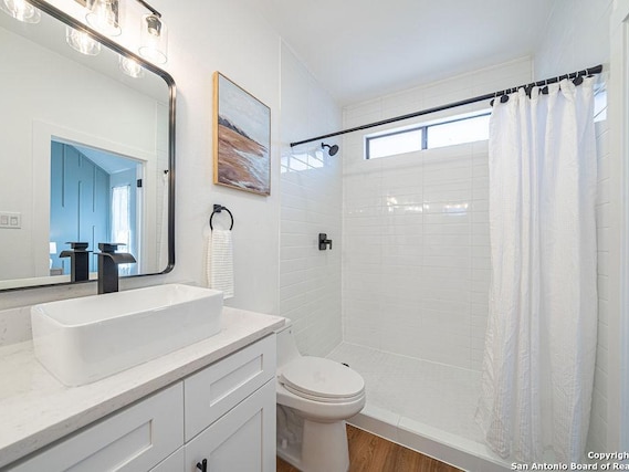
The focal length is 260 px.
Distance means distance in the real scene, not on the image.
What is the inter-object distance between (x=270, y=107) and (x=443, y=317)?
7.41 ft

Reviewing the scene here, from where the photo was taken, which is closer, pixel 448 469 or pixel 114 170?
pixel 114 170

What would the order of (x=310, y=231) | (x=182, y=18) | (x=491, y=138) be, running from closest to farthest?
(x=182, y=18) < (x=491, y=138) < (x=310, y=231)

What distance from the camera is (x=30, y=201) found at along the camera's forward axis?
772mm

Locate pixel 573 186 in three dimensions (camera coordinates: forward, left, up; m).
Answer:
(1.23, -1.17, 0.23)

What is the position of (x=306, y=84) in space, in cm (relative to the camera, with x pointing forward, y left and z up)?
(219, 7, 127)

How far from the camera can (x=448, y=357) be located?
2363mm

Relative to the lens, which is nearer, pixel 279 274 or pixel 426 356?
pixel 279 274

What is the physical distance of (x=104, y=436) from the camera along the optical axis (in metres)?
0.50

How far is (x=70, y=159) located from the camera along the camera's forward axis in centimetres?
86

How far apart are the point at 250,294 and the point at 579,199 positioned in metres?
1.72

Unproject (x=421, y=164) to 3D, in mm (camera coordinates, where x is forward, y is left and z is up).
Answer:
(2447, -985, 664)

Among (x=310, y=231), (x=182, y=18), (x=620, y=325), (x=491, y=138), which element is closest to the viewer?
(x=620, y=325)

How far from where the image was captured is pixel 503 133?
4.77 ft

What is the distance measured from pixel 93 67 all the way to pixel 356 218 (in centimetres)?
227

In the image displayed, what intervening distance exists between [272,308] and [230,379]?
0.99m

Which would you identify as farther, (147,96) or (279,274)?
(279,274)

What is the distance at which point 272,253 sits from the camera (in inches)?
70.3

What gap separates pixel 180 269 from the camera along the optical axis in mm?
1185

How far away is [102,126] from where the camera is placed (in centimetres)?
95

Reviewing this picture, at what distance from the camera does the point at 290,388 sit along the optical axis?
4.49ft

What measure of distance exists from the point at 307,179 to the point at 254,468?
5.97ft

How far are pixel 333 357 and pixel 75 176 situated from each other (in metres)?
2.34
